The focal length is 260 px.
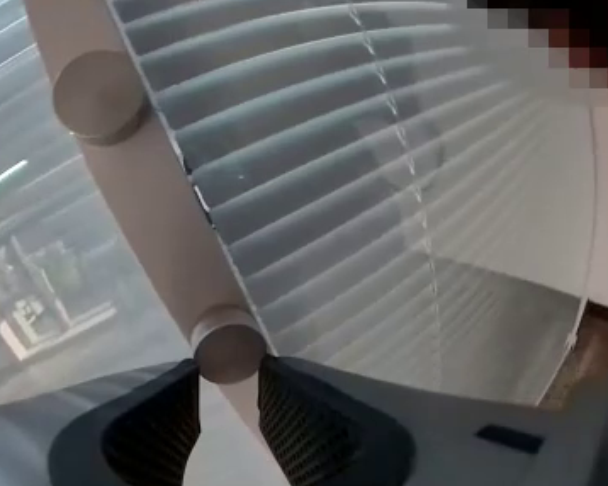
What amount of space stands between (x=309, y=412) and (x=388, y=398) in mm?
24

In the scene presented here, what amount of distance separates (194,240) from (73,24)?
0.106 meters

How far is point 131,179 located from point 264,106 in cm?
8.9

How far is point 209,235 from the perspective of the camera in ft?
0.317

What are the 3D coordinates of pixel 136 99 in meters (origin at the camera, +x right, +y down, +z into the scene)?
(-0.051, -0.047, 0.064)

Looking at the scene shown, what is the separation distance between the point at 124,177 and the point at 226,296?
0.064 m

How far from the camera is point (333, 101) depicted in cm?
15.8

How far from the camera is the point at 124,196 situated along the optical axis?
0.262 ft

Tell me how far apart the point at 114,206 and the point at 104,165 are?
0.054 feet

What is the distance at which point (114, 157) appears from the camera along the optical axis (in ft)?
0.248

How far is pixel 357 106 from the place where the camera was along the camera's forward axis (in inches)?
6.60

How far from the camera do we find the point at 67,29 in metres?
0.054

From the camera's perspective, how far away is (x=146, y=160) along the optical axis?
82mm

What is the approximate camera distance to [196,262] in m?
0.095

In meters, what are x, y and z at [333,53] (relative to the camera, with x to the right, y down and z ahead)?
(0.026, -0.122, 0.150)

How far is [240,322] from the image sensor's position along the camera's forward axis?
99mm

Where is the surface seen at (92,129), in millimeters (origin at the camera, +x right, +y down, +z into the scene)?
(-65, -37, 59)

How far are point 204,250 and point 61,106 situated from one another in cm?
7.4
